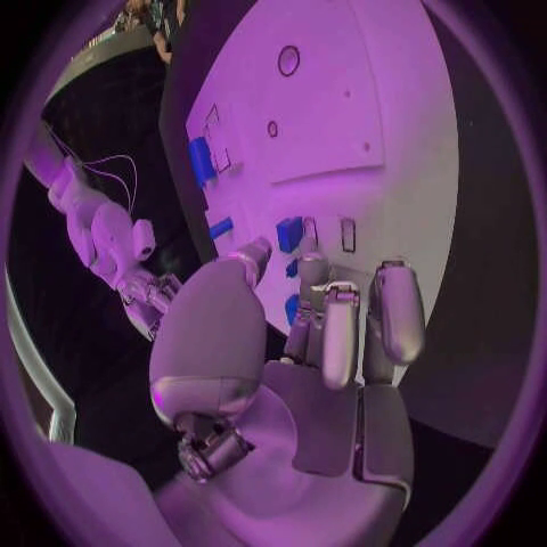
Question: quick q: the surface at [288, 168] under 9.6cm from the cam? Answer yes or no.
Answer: No

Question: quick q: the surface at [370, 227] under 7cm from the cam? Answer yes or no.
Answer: No

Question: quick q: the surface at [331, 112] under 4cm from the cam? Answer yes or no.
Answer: No

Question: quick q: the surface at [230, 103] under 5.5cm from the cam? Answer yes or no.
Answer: No

